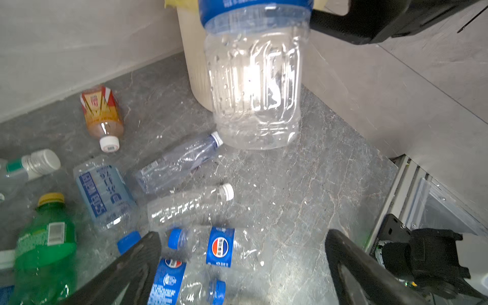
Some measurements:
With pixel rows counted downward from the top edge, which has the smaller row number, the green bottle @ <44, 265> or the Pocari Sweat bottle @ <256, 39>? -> the Pocari Sweat bottle
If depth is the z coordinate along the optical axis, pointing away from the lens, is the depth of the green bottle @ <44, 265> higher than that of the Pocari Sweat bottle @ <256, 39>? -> yes
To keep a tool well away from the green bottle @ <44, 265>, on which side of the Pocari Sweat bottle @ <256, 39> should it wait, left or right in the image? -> right
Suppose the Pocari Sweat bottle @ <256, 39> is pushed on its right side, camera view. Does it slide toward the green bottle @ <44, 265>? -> yes
